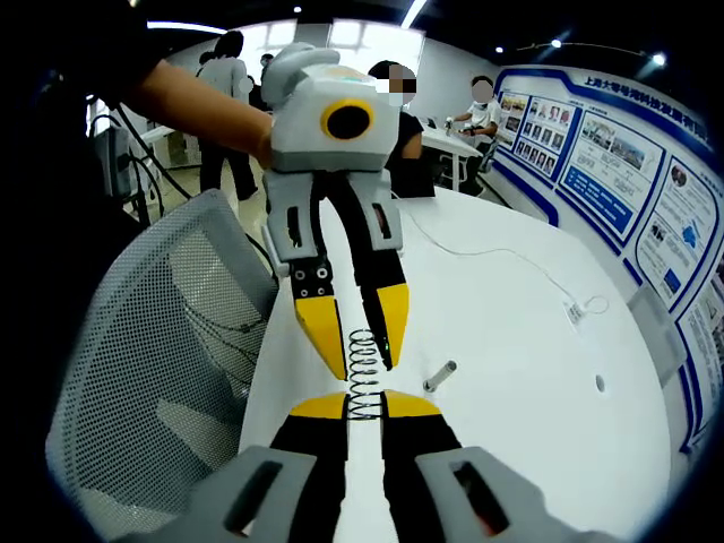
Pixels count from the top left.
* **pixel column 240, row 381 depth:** 25.9 centimetres
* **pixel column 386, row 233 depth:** 14.9 centimetres
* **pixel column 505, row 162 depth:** 300.9 centimetres
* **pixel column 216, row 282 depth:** 24.4 centimetres
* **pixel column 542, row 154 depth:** 212.0 centimetres
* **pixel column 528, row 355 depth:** 30.2 centimetres
